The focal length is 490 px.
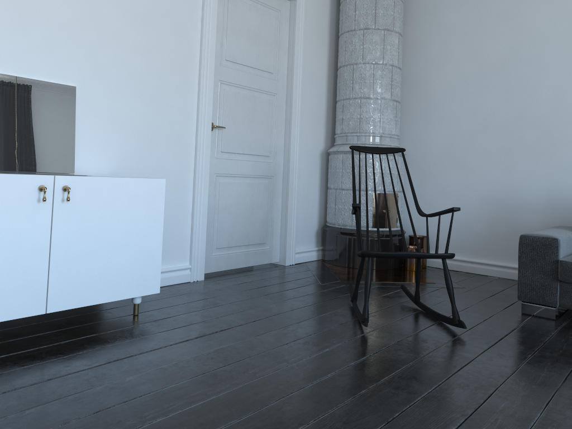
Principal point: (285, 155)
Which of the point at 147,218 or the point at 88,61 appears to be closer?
the point at 147,218

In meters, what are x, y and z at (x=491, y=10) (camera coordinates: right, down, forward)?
(1.81, -1.28, 4.33)

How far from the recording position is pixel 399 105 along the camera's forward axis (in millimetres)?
4557

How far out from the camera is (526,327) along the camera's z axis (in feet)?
8.83

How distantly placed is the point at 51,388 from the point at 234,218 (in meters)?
2.25

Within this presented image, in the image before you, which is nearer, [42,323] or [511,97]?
[42,323]

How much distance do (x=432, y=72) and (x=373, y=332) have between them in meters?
2.89

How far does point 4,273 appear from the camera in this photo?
204 centimetres

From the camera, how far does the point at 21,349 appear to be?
80.9 inches

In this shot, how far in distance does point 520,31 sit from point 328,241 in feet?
8.07

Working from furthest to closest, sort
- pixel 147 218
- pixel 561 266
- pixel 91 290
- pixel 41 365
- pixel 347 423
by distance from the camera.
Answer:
1. pixel 561 266
2. pixel 147 218
3. pixel 91 290
4. pixel 41 365
5. pixel 347 423

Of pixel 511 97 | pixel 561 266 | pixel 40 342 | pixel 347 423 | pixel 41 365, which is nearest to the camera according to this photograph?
pixel 347 423

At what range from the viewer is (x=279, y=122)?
432 centimetres

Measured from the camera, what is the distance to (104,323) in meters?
2.46

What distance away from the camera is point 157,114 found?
328cm

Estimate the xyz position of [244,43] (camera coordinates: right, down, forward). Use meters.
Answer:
(-0.34, -0.91, 3.98)

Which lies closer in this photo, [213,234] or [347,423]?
[347,423]

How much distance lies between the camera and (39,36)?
2693 mm

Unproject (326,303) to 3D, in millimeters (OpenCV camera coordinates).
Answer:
(250, 911, 3034)

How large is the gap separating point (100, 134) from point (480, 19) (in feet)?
11.0

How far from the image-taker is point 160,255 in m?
2.63

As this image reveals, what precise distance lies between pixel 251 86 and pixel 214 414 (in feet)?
9.32

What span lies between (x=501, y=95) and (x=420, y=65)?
0.83 meters
